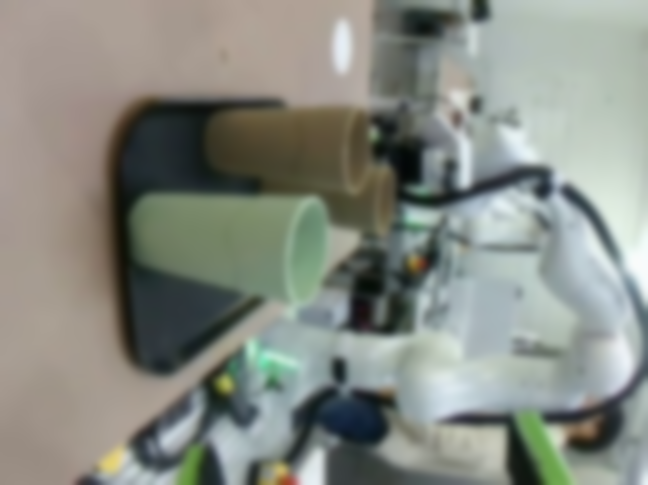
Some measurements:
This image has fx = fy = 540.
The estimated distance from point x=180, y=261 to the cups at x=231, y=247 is 0.06 m.
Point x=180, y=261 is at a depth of 0.42 m.
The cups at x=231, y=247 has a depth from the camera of 0.39 m.
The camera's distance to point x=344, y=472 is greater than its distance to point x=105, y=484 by 2.78 m.
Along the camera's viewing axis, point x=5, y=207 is 0.32 m out.
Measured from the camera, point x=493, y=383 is 0.90 m away.
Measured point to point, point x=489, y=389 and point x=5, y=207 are 0.82 m apart.
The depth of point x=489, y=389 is 0.90 m.
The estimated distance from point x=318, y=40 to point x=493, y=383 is 0.65 m.
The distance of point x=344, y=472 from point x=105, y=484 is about 3.07 m.
